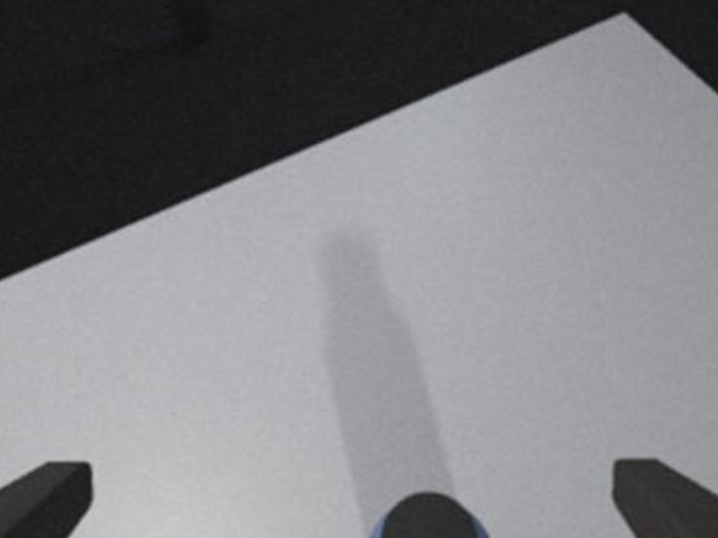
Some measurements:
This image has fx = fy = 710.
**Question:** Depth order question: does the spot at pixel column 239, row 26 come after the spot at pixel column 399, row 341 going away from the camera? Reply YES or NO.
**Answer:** YES

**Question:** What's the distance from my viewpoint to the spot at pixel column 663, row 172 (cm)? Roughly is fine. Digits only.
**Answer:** 44

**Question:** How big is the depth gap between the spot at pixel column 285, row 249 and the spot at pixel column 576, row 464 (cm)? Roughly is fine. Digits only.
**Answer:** 8

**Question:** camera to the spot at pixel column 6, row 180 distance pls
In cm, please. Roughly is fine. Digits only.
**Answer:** 142

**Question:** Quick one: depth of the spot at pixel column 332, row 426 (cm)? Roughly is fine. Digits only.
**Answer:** 38

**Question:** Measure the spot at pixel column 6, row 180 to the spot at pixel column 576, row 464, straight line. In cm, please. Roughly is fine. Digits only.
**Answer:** 137

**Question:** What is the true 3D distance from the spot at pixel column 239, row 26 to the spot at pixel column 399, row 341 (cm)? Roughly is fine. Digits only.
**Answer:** 137

